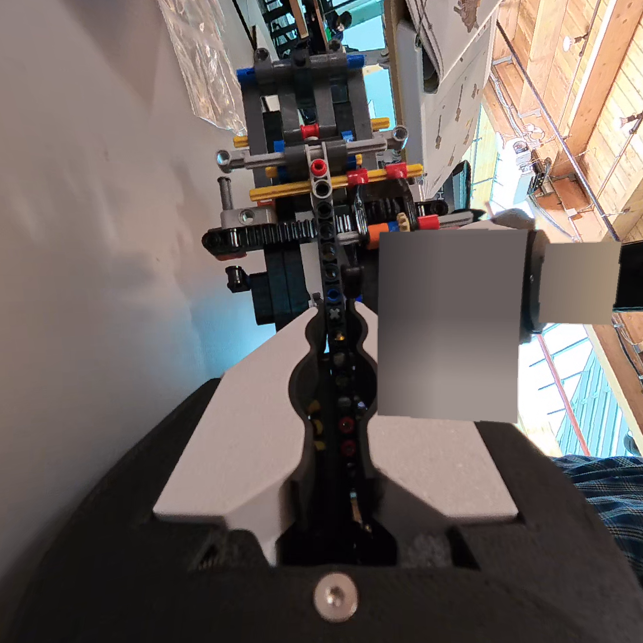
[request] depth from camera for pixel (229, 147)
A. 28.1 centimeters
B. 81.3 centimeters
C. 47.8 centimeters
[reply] A.
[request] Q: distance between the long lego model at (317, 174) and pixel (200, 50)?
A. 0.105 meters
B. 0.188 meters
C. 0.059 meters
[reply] B.
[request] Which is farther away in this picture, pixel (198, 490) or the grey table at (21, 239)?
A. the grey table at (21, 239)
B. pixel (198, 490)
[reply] A.
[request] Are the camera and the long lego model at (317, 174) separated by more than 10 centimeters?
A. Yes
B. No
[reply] A.
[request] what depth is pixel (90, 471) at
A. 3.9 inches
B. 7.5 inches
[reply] A.
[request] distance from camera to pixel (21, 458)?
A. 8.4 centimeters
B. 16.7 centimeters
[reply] A.
